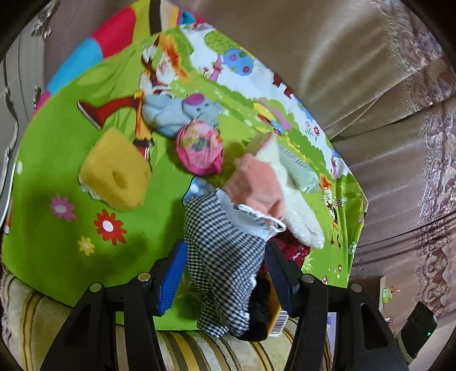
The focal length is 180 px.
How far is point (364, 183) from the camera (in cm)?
65.2
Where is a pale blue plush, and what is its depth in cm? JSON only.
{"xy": [176, 114], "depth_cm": 20.8}
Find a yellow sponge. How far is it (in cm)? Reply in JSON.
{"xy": [114, 171], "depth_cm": 11.8}
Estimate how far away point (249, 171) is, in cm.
17.6
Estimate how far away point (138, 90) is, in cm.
17.9
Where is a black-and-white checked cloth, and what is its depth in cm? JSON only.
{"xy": [225, 257], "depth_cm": 13.9}
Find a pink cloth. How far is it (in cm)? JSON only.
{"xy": [253, 183], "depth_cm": 17.7}
